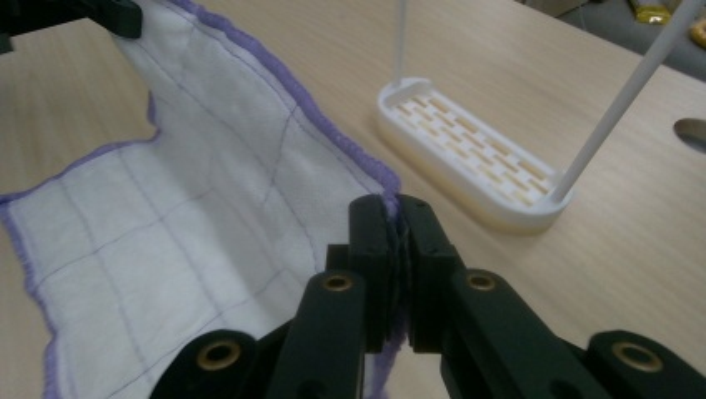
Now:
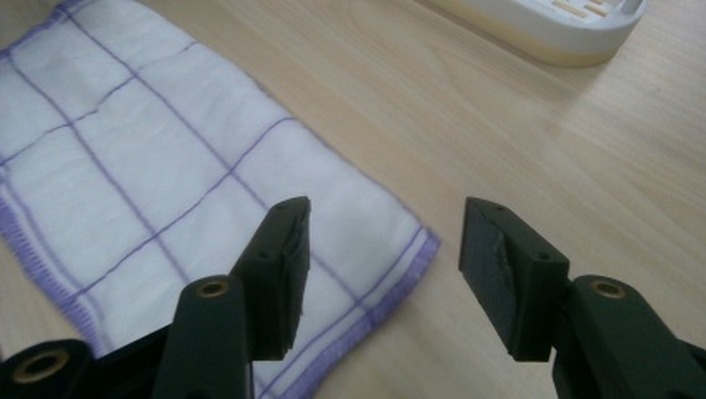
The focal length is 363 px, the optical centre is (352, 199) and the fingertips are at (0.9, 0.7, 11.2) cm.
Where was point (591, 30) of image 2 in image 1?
[524, 214]
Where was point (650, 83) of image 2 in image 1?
[576, 258]
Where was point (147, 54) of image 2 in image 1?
[172, 198]
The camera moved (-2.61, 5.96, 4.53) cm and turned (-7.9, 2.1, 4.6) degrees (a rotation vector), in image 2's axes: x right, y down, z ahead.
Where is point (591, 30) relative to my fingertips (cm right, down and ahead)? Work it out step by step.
Same point in image 1: (524, 214)
Lens distortion: small
Corrected for the turn = (524, 214) rotated by (7.9, -2.1, -4.6) degrees = (508, 151)
Parallax in y = 151 - 30 = 121 px
Pixels from centre = 151 - 199 = -48 px
Depth = (focal length · move down - pixels from centre · move ahead) / parallax = (363 · 5.96 - (-48) · 4.53) / 121 = (2163.48 - (-217.44)) / 121 = 2380.92 / 121 = 19.7 cm
Right of the camera ≈ 13.1 cm
Down from the camera ≈ -9.3 cm
Offset = (right, down, depth) - fingertips = (13.1, -9.3, 19.7) - (0.9, 0.7, 11.2) = (12.2, -10.0, 8.5) cm
Between the fingers? no
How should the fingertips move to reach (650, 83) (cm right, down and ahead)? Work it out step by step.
Same point in image 1: (576, 258)
Lens distortion: small
Corrected for the turn = (576, 258) rotated by (7.9, -2.1, -4.6) degrees = (558, 190)
Parallax in y = 190 - 83 = 107 px
Pixels from centre = 190 - 199 = -9 px
Depth = (focal length · move down - pixels from centre · move ahead) / parallax = (363 · 5.96 - (-9) · 4.53) / 107 = (2163.48 - (-40.77)) / 107 = 2204.25 / 107 = 20.6 cm
Right of the camera ≈ 17.1 cm
Down from the camera ≈ -6.6 cm
Offset = (right, down, depth) - fingertips = (17.1, -6.6, 20.6) - (0.9, 0.7, 11.2) = (16.2, -7.3, 9.4) cm
Between the fingers? no
